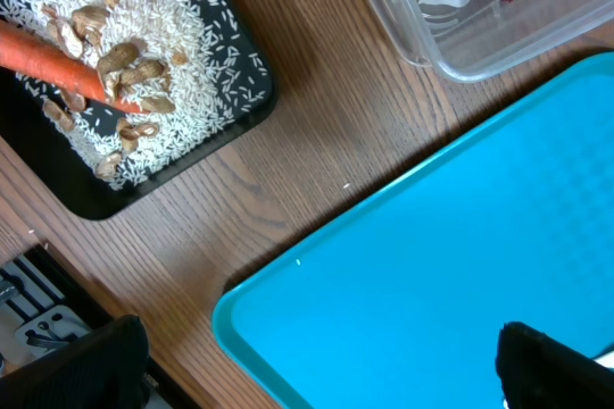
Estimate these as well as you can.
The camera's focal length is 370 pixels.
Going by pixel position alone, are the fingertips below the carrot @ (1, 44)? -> Yes.
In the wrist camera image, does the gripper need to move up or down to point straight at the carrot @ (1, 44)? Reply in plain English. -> Up.
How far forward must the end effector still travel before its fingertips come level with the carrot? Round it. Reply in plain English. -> The carrot is 8 in ahead.
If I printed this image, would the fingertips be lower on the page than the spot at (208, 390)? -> No.
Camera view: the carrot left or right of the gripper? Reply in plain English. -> For the carrot, it's left.
